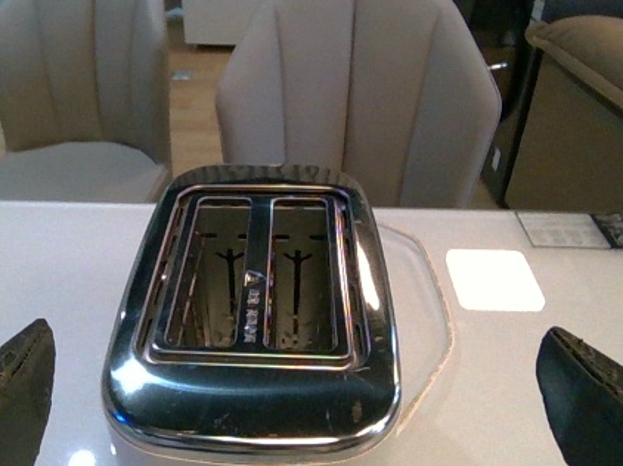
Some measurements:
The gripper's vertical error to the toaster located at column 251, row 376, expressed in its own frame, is 14.5 centimeters down.
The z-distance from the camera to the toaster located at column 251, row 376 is 29.0 centimeters.
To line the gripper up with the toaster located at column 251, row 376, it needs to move 0.6 centimeters left.
